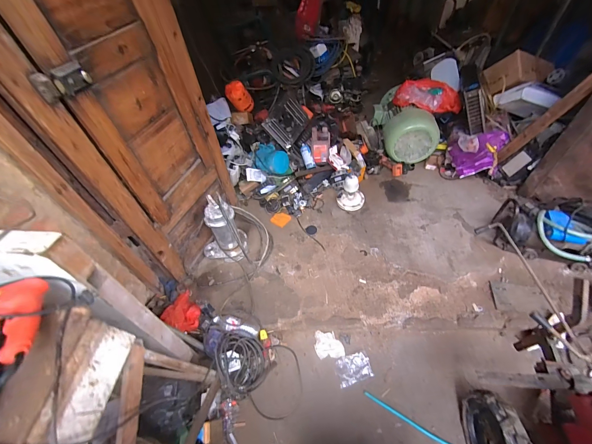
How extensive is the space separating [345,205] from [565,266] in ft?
3.775

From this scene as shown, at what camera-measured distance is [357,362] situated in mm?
1180

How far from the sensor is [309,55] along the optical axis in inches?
81.82

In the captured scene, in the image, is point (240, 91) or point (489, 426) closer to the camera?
point (489, 426)

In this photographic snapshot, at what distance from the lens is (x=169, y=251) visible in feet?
4.128

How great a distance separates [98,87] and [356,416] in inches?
59.20

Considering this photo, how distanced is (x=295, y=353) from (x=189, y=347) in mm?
481

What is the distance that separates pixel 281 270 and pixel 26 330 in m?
1.064

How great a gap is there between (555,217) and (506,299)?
445 mm

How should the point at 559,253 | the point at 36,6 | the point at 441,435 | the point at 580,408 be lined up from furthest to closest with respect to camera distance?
1. the point at 559,253
2. the point at 441,435
3. the point at 580,408
4. the point at 36,6

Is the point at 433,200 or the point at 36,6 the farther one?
the point at 433,200

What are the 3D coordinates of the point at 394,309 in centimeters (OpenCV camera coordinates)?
(48.3, 43.2, 128.0)

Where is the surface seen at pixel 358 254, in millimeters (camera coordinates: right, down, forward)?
(354, 186, 1488)

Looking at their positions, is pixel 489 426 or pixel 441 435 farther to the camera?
pixel 441 435

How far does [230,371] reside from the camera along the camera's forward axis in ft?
3.788

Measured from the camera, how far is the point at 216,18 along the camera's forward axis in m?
2.008

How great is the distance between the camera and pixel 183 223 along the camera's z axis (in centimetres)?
131.3

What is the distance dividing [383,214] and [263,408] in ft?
3.978

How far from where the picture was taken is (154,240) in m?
1.169

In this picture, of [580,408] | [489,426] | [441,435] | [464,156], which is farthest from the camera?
[464,156]

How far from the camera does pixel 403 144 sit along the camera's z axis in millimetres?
1822

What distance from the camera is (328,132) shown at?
5.538 ft

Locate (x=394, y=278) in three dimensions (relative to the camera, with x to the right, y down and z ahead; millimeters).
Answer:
(519, 298, 1368)
